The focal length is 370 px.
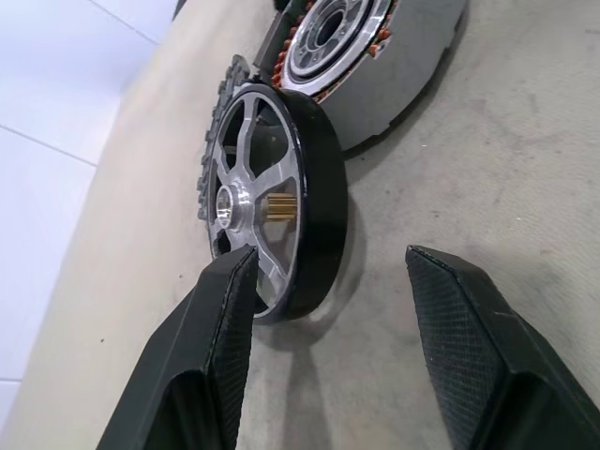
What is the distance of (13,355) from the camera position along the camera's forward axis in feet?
1.758

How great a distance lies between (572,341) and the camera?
0.237ft

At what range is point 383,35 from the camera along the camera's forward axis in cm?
11.3

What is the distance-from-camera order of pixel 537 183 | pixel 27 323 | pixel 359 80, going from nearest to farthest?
pixel 537 183 < pixel 359 80 < pixel 27 323

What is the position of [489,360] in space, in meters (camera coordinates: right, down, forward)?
(0.033, 0.023, 0.064)

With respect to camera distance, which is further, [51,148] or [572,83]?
[51,148]

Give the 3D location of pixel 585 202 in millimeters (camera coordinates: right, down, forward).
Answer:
(62, -5, 79)

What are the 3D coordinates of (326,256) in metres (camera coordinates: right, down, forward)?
(0.008, 0.009, 0.111)

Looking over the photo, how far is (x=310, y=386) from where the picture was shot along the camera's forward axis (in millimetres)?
124

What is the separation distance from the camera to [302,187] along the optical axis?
4.17 inches

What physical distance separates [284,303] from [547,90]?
0.092m

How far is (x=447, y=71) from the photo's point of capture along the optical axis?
119mm

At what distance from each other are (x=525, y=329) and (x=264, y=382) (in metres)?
0.102

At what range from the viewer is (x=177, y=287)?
0.750 feet

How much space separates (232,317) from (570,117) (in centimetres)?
9.1

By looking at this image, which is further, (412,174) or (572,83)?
(412,174)

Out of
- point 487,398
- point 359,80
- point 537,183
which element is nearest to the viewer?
point 487,398

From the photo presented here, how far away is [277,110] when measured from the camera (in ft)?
0.390

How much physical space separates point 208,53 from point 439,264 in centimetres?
33.5

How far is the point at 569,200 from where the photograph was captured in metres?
0.082

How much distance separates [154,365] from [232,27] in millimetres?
327

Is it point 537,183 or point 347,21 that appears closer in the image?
point 537,183
